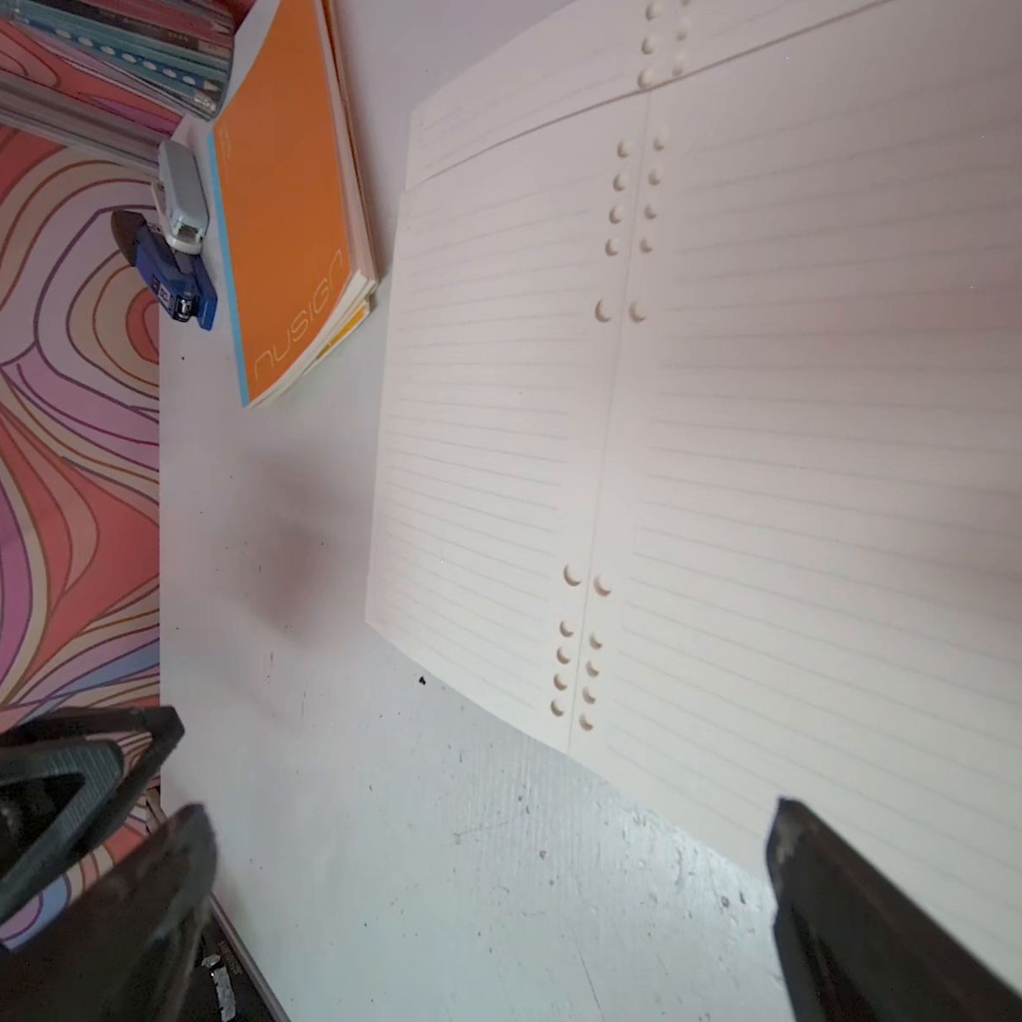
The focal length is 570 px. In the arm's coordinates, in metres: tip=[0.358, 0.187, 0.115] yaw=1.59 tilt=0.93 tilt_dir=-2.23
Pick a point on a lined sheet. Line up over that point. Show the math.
Lined sheet: at (502, 349)
Spot straight below the gripper: (759, 716)
Offset right in the image ≈ -0.102 m
Offset up in the image ≈ 0.123 m
Image right, in the arm's axes = (cos(yaw), sin(yaw)) = (cos(1.59), sin(1.59)) = (-0.019, 1.000)
Image up, in the arm's axes = (-sin(yaw), cos(yaw)) = (-1.000, -0.019)
Move = offset right × image right + offset up × image up = -0.102 × (-0.019, 1.000) + 0.123 × (-1.000, -0.019) = (-0.121, -0.104) m
New position = tip + move = (0.358, 0.187) + (-0.121, -0.104) = (0.237, 0.083) m
Length of the move = √((-0.121)² + (-0.104)²) = 0.160 m
Already lined up (within 0.02 m)? 0.160 ≥ 0.02, so no
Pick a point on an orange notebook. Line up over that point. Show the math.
Orange notebook: at (297, 257)
Spot straight below the gripper: (759, 716)
Offset right in the image ≈ -0.258 m
Offset up in the image ≈ 0.208 m
Image right, in the arm's axes = (cos(yaw), sin(yaw)) = (cos(1.59), sin(1.59)) = (-0.019, 1.000)
Image up, in the arm's axes = (-sin(yaw), cos(yaw)) = (-1.000, -0.019)
Move = offset right × image right + offset up × image up = -0.258 × (-0.019, 1.000) + 0.208 × (-1.000, -0.019) = (-0.203, -0.262) m
New position = tip + move = (0.358, 0.187) + (-0.203, -0.262) = (0.155, -0.075) m
Length of the move = √((-0.203)² + (-0.262)²) = 0.331 m
Already lined up (within 0.02 m)? 0.331 ≥ 0.02, so no
